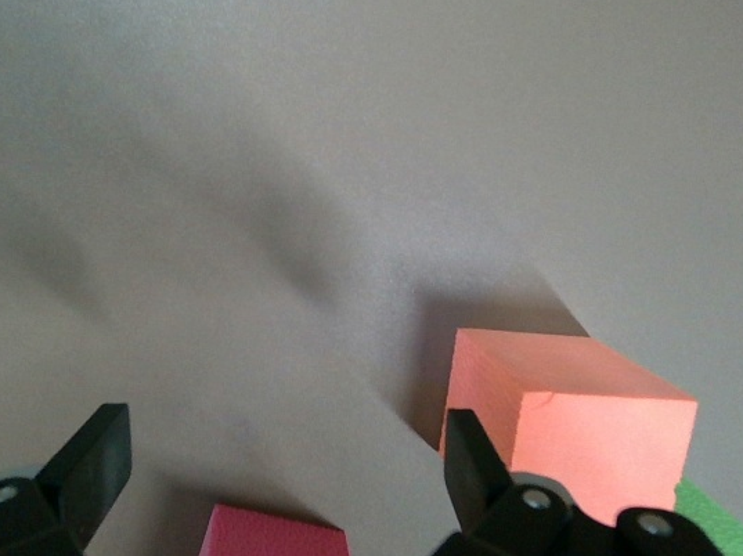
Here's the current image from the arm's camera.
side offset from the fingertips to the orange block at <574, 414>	right 3.6 inches
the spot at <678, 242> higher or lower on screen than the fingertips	higher
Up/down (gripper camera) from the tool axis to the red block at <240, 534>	down
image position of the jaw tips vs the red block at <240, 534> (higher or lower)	higher
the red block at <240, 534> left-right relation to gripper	left
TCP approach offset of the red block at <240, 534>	1.8 inches
